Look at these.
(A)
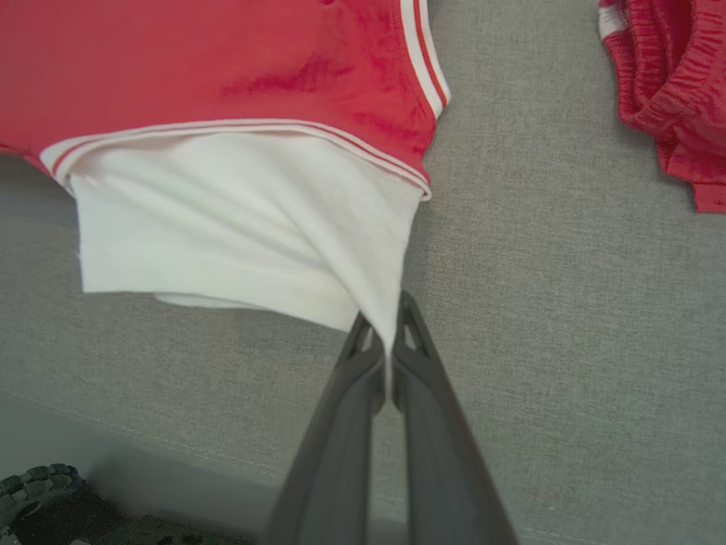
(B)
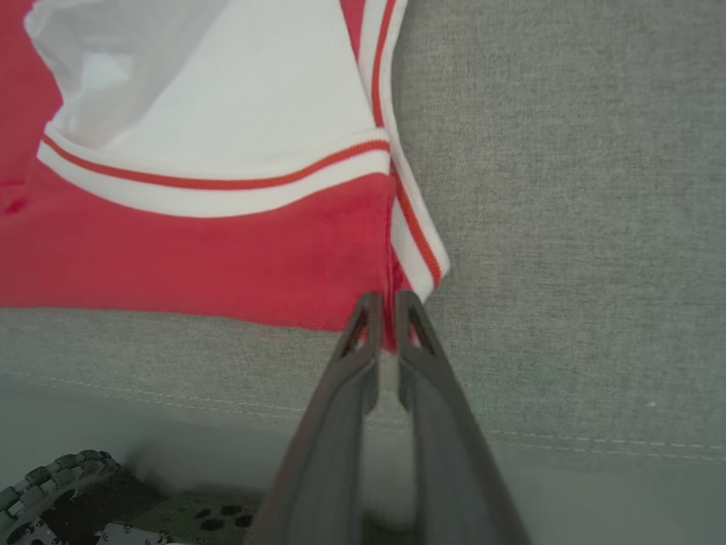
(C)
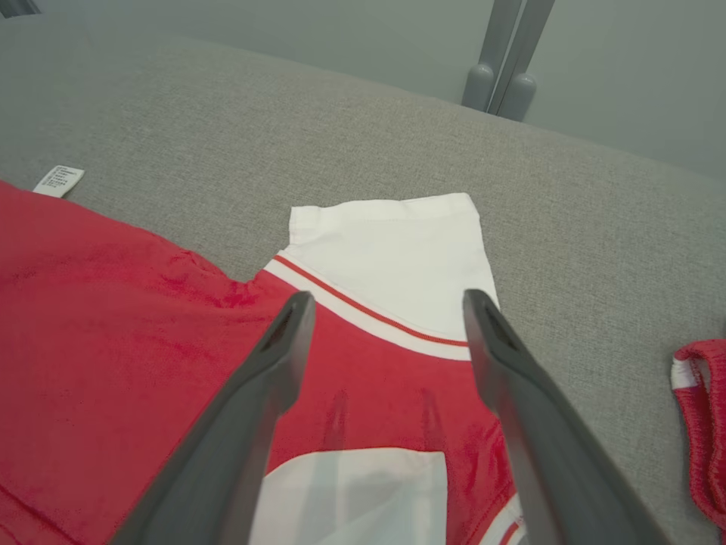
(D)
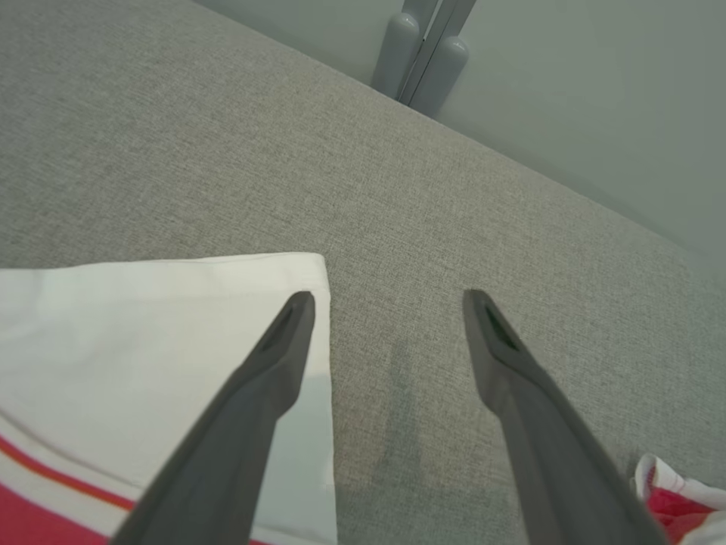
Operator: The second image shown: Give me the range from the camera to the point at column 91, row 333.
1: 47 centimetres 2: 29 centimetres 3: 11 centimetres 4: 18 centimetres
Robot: 4: 18 centimetres
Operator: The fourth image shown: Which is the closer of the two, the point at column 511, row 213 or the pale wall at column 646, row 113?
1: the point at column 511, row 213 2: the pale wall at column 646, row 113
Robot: 1: the point at column 511, row 213
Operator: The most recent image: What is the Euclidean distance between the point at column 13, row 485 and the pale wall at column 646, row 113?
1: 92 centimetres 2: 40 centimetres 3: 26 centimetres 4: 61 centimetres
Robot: 4: 61 centimetres
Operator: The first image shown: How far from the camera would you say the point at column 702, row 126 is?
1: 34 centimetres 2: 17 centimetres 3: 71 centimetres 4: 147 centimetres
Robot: 2: 17 centimetres
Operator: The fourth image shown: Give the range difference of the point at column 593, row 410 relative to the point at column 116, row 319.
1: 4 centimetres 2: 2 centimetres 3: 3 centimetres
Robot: 1: 4 centimetres
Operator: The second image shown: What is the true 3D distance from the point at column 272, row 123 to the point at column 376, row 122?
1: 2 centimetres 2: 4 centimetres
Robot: 2: 4 centimetres
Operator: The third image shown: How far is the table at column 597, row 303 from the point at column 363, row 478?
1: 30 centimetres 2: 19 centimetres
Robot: 2: 19 centimetres
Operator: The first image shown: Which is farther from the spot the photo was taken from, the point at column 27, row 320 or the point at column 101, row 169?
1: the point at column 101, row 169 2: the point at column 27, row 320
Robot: 2: the point at column 27, row 320
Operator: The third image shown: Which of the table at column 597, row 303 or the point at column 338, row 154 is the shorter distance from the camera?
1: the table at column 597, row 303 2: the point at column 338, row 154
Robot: 1: the table at column 597, row 303
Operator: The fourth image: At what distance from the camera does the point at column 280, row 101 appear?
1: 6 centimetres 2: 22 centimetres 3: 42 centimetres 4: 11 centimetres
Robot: 2: 22 centimetres
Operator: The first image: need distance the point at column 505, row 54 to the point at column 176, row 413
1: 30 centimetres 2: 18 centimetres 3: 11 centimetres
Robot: 1: 30 centimetres
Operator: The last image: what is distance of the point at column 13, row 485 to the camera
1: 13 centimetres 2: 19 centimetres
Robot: 1: 13 centimetres
